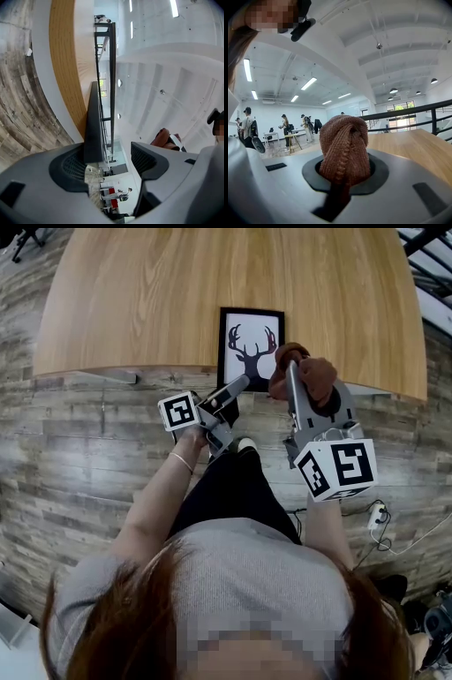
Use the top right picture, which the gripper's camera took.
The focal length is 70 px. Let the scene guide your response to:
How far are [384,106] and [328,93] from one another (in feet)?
19.529

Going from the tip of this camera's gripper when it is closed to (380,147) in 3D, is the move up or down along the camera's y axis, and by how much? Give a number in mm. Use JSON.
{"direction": "down", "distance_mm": 234}

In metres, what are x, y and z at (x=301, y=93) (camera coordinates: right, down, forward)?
(-3.452, -1.622, 5.509)

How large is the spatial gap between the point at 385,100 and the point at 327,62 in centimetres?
691.6

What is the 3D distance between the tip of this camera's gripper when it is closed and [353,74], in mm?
2596

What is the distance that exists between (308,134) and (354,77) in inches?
157.52

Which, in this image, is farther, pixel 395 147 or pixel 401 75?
pixel 401 75

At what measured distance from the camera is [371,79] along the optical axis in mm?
4067

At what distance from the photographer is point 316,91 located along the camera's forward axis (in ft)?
18.457

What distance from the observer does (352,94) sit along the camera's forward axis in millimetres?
6202

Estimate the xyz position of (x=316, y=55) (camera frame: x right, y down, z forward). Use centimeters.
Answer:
(-44.7, -101.7, 97.9)

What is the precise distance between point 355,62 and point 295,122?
6875 millimetres

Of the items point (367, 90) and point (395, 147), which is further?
point (367, 90)

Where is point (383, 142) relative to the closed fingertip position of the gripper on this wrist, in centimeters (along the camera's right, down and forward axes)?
(40.0, 23.1, 41.2)

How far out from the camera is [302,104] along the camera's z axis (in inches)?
247.94

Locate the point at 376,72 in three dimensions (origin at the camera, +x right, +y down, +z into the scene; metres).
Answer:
(2.347, -2.674, 3.654)

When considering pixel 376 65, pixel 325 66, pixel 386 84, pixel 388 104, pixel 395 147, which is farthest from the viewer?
pixel 388 104

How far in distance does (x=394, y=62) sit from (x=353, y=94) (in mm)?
4245

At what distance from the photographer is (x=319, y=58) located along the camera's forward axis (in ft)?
3.449

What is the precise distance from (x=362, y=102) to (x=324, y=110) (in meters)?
4.436

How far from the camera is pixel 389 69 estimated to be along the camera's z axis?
122.71 inches

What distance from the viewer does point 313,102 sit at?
6.916 meters

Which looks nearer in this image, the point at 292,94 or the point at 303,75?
the point at 303,75

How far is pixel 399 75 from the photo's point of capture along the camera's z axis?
329.5cm

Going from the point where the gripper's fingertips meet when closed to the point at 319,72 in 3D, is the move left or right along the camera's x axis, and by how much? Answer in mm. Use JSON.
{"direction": "left", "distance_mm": 1230}

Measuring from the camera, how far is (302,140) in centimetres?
444.3

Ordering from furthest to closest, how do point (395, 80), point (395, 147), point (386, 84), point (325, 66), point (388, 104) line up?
point (388, 104), point (386, 84), point (395, 80), point (325, 66), point (395, 147)
